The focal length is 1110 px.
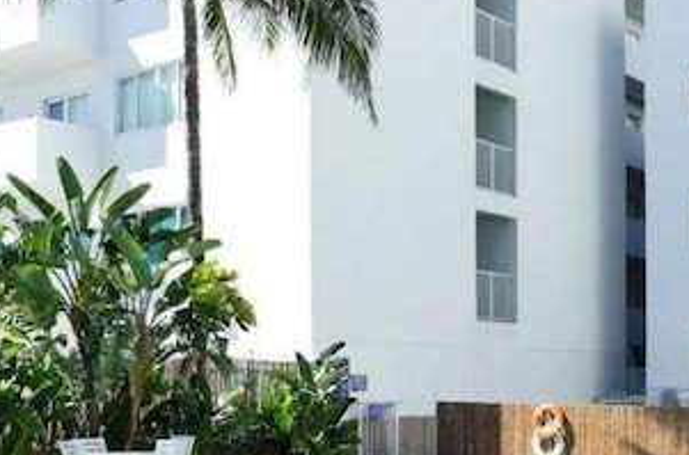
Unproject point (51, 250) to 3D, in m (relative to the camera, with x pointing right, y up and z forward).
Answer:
(-4.06, -0.34, 16.01)

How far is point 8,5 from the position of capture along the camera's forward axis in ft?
87.3

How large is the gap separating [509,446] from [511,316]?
5682 millimetres

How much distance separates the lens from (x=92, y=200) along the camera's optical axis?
16.8m

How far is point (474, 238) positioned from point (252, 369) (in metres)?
7.37

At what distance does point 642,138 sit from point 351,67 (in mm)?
15492

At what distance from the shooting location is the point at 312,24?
18.3 metres

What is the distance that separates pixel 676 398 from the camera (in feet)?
84.1

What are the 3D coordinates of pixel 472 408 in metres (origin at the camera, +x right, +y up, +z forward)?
(2.48, -3.49, 21.15)

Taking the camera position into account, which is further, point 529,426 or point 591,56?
point 591,56

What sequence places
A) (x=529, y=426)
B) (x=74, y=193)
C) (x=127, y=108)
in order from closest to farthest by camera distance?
(x=74, y=193) → (x=529, y=426) → (x=127, y=108)

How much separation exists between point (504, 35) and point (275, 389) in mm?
11787

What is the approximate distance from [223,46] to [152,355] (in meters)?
6.26

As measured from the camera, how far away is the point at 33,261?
15813mm

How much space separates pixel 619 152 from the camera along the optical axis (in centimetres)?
2962

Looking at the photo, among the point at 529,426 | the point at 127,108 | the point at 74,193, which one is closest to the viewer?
the point at 74,193

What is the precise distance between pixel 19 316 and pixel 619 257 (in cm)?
1765

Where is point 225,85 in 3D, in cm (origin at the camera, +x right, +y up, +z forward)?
(-218, 261, 2129)

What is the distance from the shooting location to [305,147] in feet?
71.0

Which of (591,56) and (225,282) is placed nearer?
(225,282)

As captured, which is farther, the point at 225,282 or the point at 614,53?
the point at 614,53

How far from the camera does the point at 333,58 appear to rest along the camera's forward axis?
61.3 feet

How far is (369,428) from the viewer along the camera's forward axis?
71.8ft
